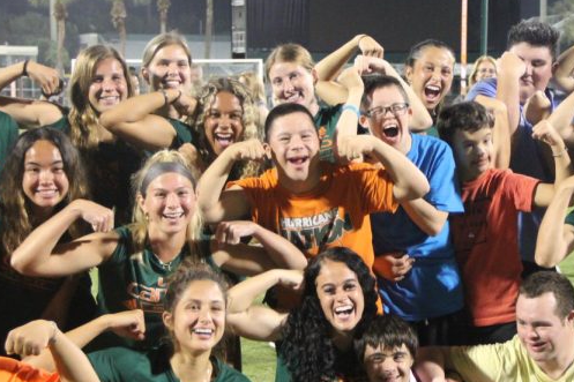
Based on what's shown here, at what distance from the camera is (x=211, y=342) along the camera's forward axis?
13.6 feet

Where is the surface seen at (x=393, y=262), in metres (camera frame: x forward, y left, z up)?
(4.96, -0.49, -0.33)

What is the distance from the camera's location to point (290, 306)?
4.86m

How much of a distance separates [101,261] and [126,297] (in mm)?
189

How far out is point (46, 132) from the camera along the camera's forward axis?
16.0 feet

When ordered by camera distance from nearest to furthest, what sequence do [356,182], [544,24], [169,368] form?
[169,368] → [356,182] → [544,24]

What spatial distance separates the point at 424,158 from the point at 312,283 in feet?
3.35

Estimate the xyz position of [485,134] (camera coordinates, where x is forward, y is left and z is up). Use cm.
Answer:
(531, -99, 28)

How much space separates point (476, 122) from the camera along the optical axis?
5.30 metres

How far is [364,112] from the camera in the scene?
17.7 ft

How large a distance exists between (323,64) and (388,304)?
204cm

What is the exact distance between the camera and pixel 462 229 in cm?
519

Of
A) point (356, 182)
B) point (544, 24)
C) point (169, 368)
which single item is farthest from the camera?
point (544, 24)

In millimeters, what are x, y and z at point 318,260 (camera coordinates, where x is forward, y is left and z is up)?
(4448, -129, -287)

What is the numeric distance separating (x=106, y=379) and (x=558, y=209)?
213 centimetres

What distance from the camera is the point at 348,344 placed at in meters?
4.44

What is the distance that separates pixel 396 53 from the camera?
60.2 m

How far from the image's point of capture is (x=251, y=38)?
58.3m

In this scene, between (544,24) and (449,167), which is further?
(544,24)

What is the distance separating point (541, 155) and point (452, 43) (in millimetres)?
57438

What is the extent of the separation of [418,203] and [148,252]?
122cm

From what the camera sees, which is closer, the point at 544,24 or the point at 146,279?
the point at 146,279
